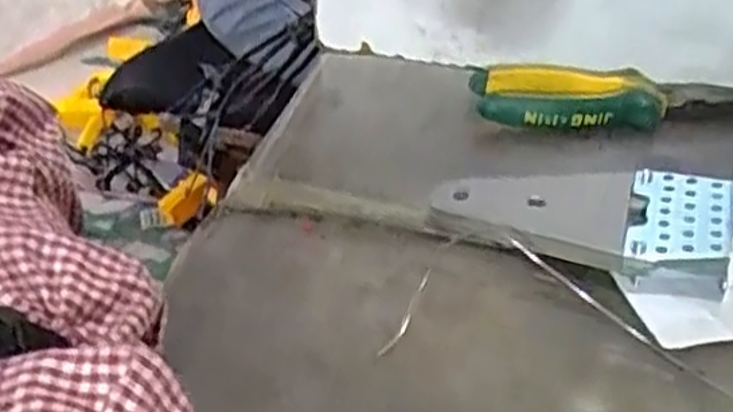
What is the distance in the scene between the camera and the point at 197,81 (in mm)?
1192

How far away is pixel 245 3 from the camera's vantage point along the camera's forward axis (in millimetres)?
1146

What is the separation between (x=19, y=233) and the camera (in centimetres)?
27.2

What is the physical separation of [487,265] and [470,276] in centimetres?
1.0

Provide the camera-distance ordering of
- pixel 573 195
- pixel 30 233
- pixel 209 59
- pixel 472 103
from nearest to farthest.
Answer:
pixel 30 233 < pixel 573 195 < pixel 472 103 < pixel 209 59

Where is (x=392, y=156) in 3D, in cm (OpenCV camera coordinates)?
(1.5, -2.8, 52.0)

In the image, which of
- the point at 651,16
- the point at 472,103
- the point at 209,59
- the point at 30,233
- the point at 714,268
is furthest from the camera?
the point at 209,59

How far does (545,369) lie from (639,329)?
54mm

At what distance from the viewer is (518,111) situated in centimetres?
50.6

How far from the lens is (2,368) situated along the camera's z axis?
0.218m

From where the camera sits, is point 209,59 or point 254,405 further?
point 209,59

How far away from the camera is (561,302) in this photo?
0.379 m

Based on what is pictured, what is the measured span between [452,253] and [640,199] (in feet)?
0.295

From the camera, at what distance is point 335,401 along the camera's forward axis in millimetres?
331

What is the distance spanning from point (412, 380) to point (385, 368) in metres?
0.012

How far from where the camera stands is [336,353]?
35.6 centimetres

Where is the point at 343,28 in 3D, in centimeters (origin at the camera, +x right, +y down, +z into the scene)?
(-1.5, -11.9, 60.9)

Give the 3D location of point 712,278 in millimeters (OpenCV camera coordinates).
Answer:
(147, 31, 377)

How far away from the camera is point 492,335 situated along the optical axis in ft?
1.210

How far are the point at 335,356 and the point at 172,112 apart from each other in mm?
906

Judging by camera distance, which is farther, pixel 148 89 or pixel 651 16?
pixel 148 89

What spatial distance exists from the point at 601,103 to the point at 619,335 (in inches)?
7.33

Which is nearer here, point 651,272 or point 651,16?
point 651,272
